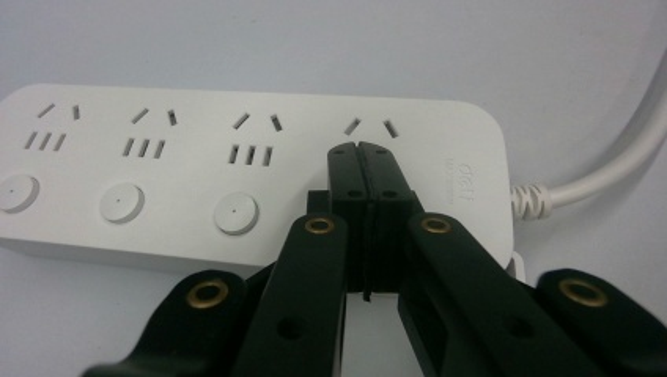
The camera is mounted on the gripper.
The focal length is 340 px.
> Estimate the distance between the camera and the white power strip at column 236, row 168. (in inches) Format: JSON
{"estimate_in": 4.8}
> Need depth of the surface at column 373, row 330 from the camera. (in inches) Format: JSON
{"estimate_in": 4.9}
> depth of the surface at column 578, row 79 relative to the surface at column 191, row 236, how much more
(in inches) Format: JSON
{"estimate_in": 1.9}
